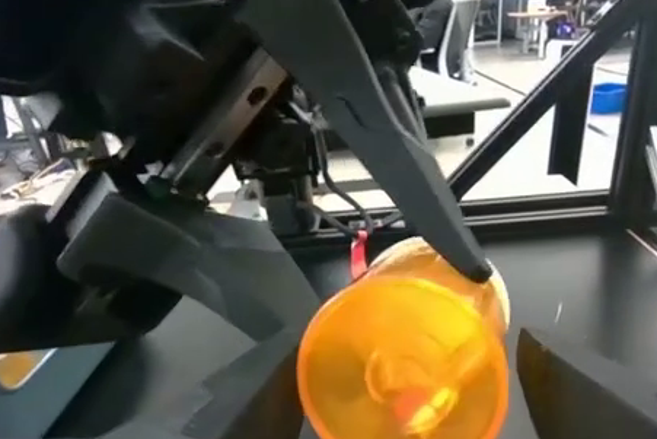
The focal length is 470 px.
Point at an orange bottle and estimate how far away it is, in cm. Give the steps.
Location: (402, 362)
Edges: (312, 320), (507, 405)
Apparent span = √((507 - 312)² + (405 - 320)²) = 213 px
Physical span ≈ 3.7 cm
Depth = focal length × physical span / apparent span = 470 × 3.7 / 213 = 8.2 cm
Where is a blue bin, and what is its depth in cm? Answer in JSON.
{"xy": [609, 92], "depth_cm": 351.4}
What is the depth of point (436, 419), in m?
0.083
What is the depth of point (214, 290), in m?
0.118
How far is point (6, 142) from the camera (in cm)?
348.6
